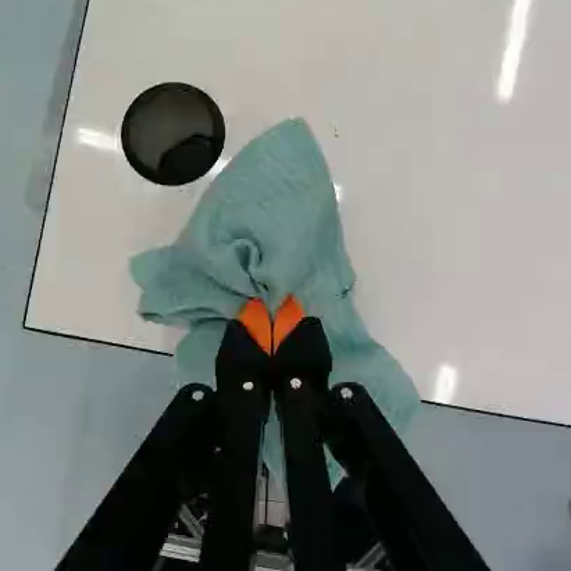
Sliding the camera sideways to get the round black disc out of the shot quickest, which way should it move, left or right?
Right.
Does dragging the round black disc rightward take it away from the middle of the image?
No.
